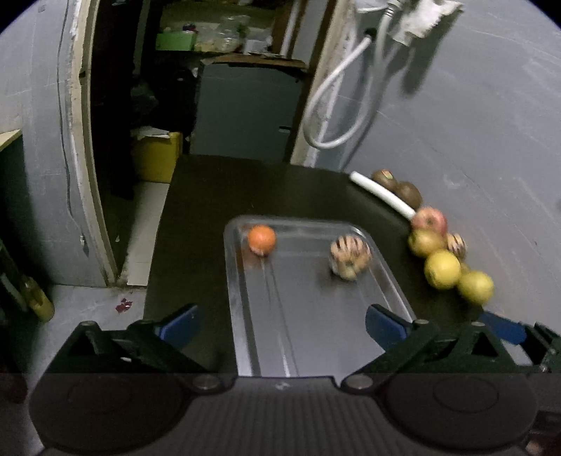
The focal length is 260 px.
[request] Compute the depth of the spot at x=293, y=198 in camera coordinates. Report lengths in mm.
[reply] Roughly 420 millimeters.
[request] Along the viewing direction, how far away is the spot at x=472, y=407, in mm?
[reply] Roughly 39 millimeters.
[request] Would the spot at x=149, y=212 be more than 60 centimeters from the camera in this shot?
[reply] Yes.
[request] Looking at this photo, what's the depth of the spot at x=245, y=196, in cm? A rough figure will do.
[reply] Roughly 39 centimeters.
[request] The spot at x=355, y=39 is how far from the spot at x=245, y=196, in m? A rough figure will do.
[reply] Roughly 0.58 meters.
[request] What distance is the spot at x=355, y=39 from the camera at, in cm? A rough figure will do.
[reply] Roughly 54 centimeters.
